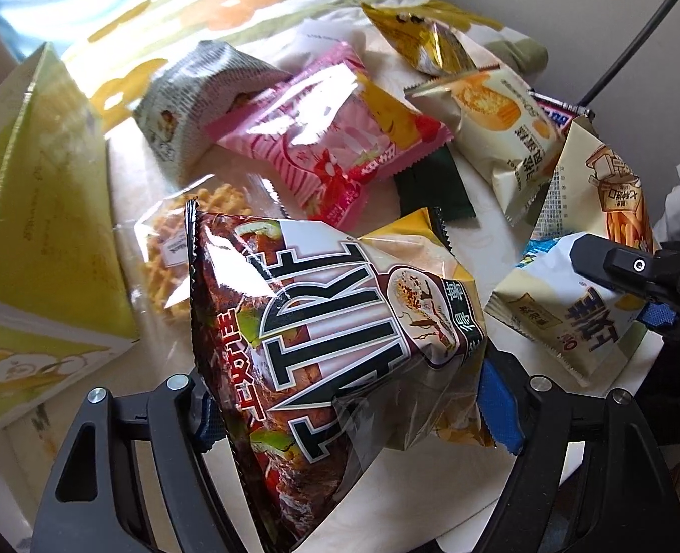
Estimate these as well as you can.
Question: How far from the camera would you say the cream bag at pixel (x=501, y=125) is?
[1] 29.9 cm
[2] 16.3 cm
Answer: 2

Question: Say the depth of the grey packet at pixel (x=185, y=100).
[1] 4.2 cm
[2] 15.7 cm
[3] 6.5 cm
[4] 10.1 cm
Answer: 2

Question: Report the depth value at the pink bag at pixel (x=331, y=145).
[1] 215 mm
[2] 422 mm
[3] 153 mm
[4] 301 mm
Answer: 3

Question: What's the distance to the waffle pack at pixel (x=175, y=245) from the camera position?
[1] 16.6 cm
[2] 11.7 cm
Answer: 1

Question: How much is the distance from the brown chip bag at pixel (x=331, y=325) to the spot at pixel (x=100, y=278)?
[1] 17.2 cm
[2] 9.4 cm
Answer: 1

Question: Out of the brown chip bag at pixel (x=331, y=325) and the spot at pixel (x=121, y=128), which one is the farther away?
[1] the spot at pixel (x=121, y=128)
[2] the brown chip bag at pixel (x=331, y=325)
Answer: 1

